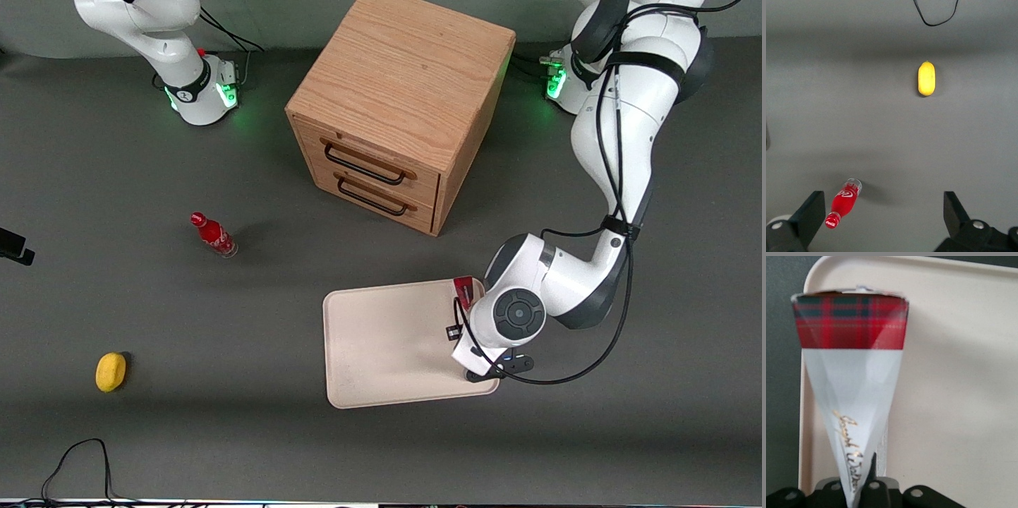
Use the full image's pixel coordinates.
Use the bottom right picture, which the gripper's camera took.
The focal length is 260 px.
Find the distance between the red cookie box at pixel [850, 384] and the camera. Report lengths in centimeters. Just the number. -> 11.1
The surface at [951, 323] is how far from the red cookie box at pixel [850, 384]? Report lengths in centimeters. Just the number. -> 12.9
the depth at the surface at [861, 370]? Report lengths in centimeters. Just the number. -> 11.1
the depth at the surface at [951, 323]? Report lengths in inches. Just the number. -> 8.3
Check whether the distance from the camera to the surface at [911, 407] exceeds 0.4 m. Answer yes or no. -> no
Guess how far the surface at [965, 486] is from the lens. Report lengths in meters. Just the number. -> 0.254
